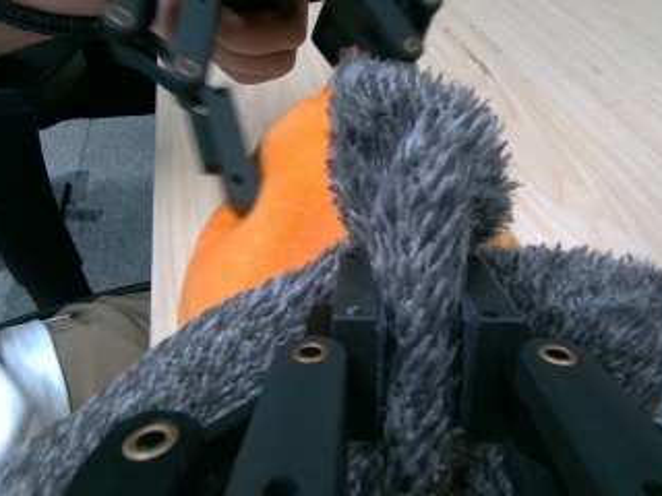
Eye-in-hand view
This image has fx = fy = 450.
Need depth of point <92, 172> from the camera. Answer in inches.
approximately 56.8 in
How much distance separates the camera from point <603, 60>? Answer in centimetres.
approximately 34.9 cm
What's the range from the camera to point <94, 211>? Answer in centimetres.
approximately 131.9 cm
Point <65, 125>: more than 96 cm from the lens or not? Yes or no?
yes
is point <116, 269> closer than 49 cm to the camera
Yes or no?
no
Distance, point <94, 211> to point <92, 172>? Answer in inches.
approximately 7.6 in
